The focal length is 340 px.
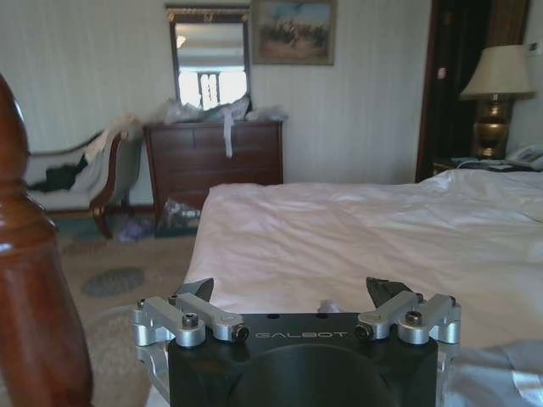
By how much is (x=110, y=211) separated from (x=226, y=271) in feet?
9.120

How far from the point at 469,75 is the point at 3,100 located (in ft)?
12.675

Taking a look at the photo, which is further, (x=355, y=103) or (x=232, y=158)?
(x=355, y=103)

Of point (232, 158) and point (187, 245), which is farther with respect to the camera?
point (232, 158)

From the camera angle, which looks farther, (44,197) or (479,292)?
(44,197)

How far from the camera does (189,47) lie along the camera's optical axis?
120.66 inches

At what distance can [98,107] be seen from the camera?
10.335ft

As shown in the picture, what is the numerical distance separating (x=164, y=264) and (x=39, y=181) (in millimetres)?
1629

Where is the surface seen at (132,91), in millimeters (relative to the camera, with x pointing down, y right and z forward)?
(-1101, -1335, 3151)

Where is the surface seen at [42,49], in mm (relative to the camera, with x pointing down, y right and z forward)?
(-1421, -2067, 2965)

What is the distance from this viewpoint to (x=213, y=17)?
3018mm

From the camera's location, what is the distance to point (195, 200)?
3.004 metres

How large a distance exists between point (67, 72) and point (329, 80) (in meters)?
2.482

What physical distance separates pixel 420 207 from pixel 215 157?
205.7 centimetres

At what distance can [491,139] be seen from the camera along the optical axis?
2291 millimetres

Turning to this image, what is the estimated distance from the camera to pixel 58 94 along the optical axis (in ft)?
10.102

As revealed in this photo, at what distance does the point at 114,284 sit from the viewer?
1.992 m

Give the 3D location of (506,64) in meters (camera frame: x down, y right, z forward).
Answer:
(-0.914, 1.490, 2.114)

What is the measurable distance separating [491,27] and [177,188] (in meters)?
2.812

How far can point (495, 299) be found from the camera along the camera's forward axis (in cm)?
61.3

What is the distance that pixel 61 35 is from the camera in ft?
9.694

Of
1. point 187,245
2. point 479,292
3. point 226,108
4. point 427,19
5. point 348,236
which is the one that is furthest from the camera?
point 427,19

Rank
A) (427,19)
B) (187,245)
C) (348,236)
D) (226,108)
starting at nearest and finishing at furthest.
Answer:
(348,236) → (187,245) → (226,108) → (427,19)
